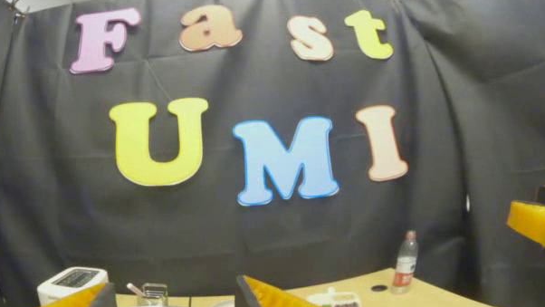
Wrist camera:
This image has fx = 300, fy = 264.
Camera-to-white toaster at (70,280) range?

roughly 552 mm

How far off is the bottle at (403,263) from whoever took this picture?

roughly 820 mm

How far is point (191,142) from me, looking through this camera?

roughly 966 mm

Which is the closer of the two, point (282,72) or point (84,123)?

point (84,123)

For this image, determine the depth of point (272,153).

roughly 1036 mm

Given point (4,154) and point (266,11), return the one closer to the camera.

point (4,154)

